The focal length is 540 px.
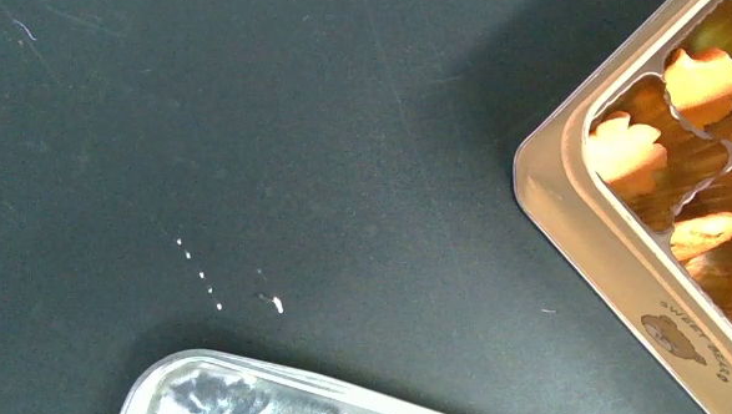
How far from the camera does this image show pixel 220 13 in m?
0.210

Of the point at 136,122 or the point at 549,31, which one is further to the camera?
the point at 549,31

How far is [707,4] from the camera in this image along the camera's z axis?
0.566ft

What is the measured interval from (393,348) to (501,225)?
0.064m

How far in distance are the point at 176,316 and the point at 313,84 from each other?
0.097 metres

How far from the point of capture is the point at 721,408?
0.196m

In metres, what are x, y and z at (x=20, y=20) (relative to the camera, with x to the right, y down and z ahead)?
(-0.116, -0.063, 0.203)

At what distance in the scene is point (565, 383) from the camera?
207 millimetres

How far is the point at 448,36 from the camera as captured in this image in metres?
0.219

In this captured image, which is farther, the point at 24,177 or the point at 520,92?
the point at 520,92

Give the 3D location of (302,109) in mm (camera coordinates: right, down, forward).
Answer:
(-23, -36, 209)

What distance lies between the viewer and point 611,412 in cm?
20.7

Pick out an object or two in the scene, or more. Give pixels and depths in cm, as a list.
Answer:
- mostly filled compartmented tin (595, 268): 19.7 cm

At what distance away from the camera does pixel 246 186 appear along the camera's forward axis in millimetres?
203

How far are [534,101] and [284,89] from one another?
0.099 metres

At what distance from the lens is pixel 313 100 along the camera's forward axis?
0.689 feet

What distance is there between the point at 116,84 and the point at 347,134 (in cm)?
8.1
